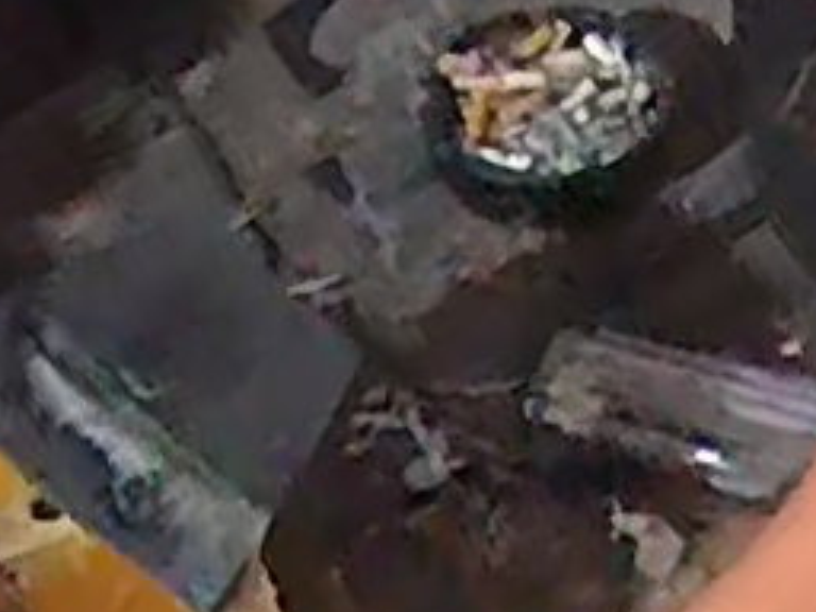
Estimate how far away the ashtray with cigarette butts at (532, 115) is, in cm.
73.8
